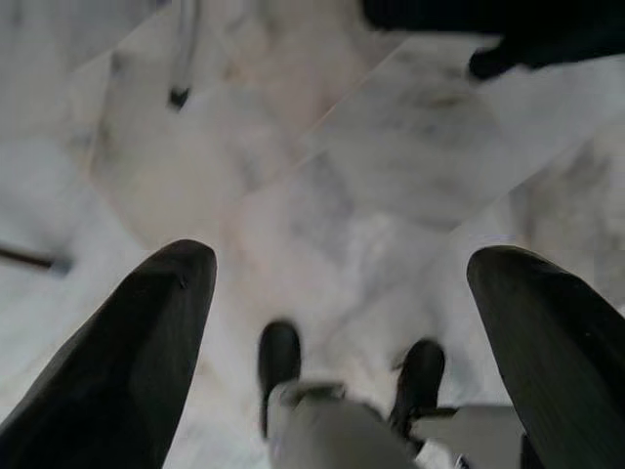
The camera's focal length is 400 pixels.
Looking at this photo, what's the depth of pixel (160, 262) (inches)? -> ~3.2 inches
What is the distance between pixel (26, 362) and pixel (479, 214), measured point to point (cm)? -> ~78.1 centimetres
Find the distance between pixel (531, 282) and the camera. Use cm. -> ~7.6 centimetres
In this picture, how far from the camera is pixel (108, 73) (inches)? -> ~24.5 inches
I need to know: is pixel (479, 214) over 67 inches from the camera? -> nope
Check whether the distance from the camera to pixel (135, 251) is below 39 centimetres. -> nope
